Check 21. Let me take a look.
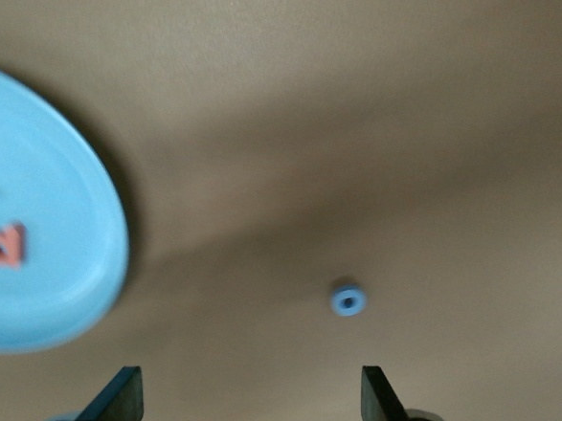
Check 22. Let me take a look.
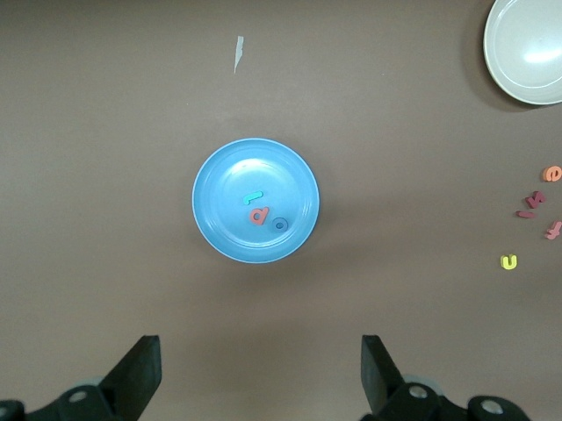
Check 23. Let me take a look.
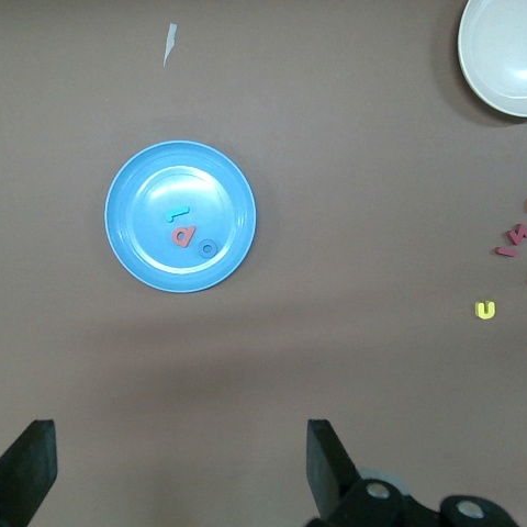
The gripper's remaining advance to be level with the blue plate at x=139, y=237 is 42 cm.
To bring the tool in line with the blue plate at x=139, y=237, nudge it left.
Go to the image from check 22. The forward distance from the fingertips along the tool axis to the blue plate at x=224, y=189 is 39 cm.
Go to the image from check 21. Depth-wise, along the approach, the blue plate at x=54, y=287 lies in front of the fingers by 11 cm.
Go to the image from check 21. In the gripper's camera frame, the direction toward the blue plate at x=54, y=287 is up.
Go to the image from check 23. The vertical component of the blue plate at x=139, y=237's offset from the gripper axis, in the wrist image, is 7 cm up.
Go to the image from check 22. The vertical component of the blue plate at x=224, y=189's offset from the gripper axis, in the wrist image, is 7 cm up.
